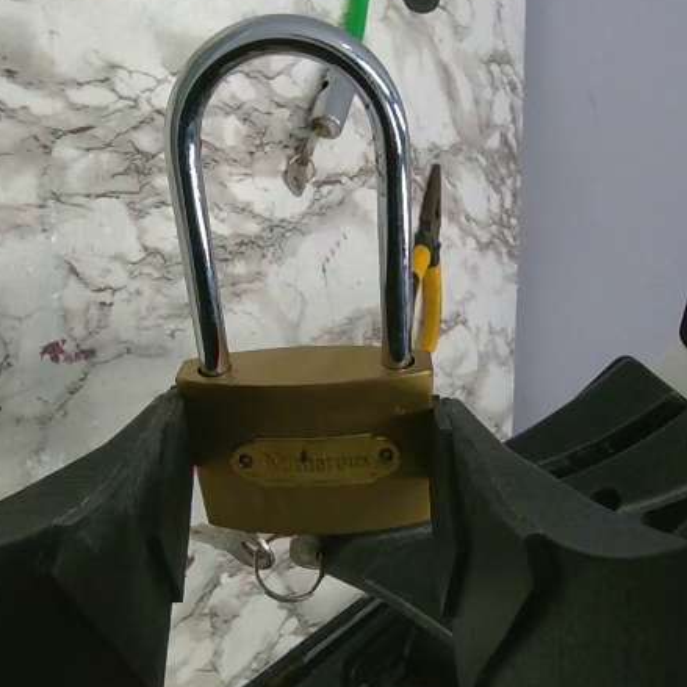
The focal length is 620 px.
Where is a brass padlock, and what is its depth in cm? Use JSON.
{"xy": [310, 437], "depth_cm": 13.5}
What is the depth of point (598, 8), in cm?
69.3
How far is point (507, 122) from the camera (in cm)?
68.2
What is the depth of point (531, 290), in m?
0.75
